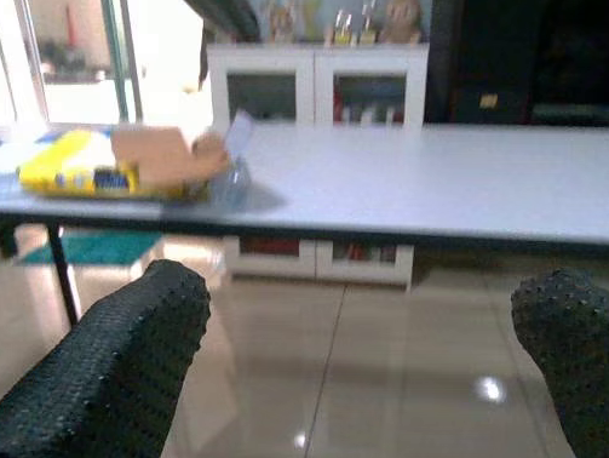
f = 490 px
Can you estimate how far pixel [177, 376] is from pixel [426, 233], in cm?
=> 41.5
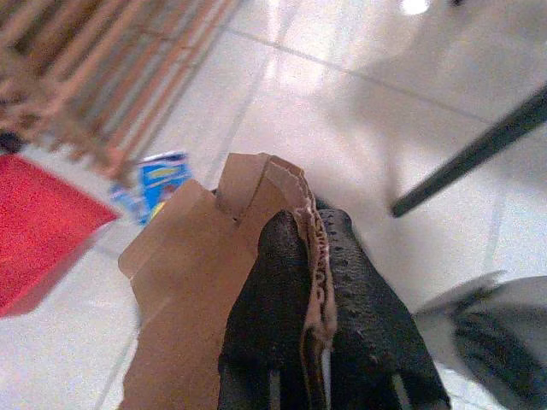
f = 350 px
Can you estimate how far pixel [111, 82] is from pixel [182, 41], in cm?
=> 17.4
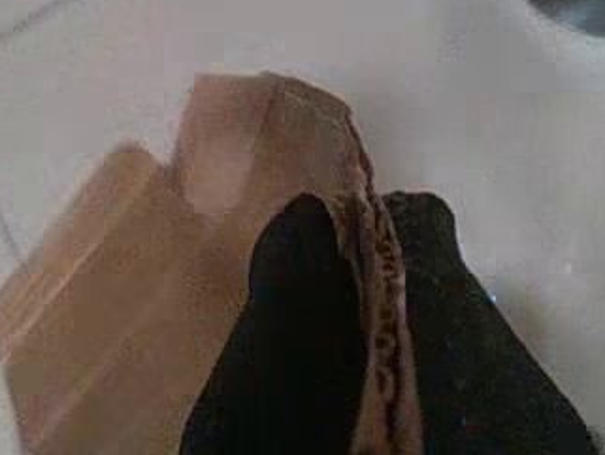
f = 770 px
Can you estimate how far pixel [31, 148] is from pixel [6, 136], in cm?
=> 2.6
